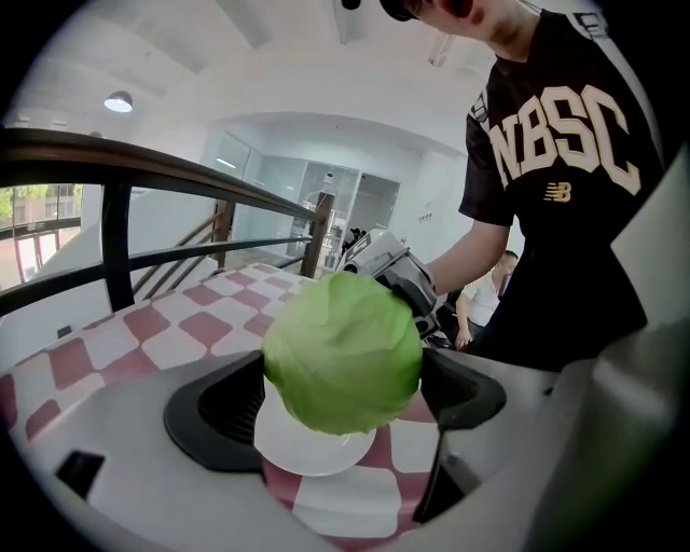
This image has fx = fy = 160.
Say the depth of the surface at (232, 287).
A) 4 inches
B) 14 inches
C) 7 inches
B) 14 inches
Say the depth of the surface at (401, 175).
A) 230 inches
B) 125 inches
B) 125 inches
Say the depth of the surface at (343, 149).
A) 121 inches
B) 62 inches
A) 121 inches
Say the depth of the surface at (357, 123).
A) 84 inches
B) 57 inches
B) 57 inches
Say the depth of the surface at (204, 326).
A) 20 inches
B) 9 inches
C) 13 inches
B) 9 inches
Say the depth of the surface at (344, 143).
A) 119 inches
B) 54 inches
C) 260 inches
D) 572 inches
A) 119 inches
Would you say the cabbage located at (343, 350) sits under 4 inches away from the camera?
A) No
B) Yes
B) Yes
